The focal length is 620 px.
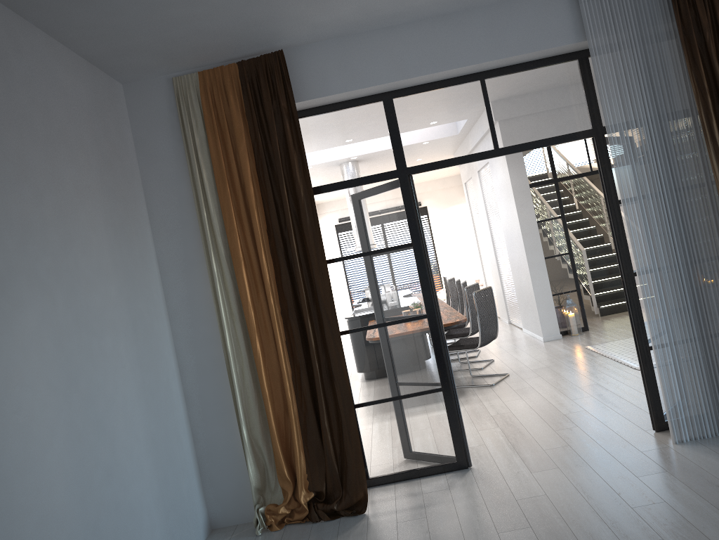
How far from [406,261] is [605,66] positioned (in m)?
1.85

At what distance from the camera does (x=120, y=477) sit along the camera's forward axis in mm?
3104

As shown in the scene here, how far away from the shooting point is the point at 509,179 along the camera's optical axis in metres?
8.56

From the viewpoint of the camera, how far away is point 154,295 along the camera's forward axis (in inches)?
159

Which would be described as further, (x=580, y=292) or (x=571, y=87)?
(x=580, y=292)

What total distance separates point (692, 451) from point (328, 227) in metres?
2.74

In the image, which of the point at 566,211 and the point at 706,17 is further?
the point at 566,211

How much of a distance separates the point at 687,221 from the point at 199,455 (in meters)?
3.59

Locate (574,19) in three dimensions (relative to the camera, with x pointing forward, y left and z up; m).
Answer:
(4.14, -1.43, 1.56)

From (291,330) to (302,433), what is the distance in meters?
0.68

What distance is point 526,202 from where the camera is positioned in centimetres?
850

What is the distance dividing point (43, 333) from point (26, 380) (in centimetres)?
25

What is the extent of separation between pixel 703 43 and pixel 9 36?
158 inches

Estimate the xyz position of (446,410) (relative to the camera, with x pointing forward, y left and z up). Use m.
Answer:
(4.36, -0.61, -1.10)

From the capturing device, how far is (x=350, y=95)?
4.30m

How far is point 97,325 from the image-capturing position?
10.5 feet

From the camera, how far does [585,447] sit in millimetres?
4299

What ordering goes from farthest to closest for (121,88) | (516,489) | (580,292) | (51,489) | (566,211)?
(566,211), (580,292), (121,88), (516,489), (51,489)

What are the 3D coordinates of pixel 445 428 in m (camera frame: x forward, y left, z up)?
(4.37, -0.60, -1.23)

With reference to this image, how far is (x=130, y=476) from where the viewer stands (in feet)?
10.5

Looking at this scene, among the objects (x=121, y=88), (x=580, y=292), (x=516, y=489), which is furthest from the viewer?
(x=580, y=292)

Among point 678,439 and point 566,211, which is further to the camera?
point 566,211

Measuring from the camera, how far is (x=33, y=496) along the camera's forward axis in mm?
2392
